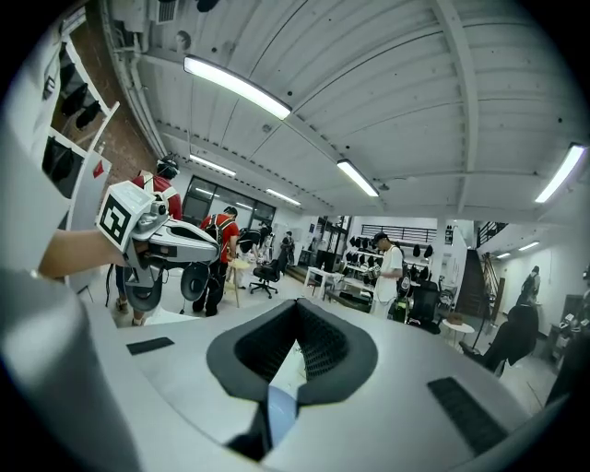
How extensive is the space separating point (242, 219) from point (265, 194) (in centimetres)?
135.3

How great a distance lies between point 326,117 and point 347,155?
83.9 cm

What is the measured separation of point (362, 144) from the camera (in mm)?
1802

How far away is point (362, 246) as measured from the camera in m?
3.360

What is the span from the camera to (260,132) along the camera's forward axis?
211.7cm

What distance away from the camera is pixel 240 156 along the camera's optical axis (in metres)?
3.081

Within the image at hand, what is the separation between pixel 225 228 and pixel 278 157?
207.6 cm

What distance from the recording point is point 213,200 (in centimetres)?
468.7

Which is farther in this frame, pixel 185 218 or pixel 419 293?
pixel 185 218

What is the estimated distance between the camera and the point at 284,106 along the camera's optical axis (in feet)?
3.794

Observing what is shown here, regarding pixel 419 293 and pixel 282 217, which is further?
pixel 282 217

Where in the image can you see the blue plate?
[281, 406]

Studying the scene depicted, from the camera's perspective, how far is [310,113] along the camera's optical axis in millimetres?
1533

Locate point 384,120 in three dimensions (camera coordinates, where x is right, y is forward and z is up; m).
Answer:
(1.071, 1.259, 1.335)

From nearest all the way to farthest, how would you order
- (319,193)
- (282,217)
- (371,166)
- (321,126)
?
(321,126)
(371,166)
(319,193)
(282,217)

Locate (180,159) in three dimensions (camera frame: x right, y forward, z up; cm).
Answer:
(-396.8, 366.5, 241.7)

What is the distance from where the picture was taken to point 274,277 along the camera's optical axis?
276.1 centimetres

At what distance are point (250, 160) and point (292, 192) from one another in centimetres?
152.0
